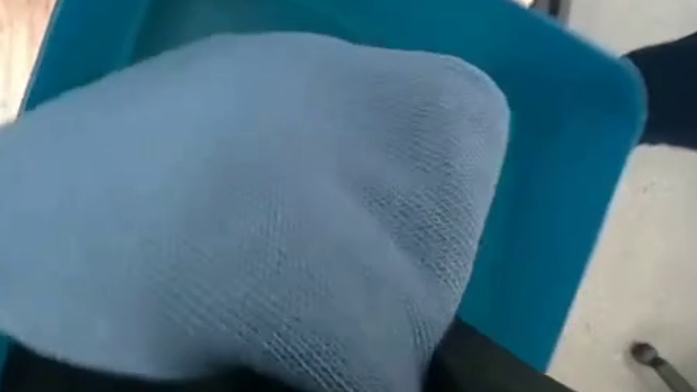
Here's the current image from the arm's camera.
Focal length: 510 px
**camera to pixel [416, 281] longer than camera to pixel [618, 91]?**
no

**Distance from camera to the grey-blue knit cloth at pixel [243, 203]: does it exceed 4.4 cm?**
yes

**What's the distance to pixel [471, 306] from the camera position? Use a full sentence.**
As far as I can tell, pixel [471, 306] is 22 cm from the camera.

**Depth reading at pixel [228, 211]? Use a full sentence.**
From the viewpoint of this photo, pixel [228, 211] is 8 cm away.

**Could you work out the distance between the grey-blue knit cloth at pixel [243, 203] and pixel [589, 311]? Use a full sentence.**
The grey-blue knit cloth at pixel [243, 203] and pixel [589, 311] are 144 cm apart.

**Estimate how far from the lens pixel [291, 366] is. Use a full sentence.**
From where the picture was taken, pixel [291, 366] is about 7 cm away.

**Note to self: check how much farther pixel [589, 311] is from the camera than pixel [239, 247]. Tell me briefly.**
The extra depth of pixel [589, 311] over pixel [239, 247] is 125 cm.

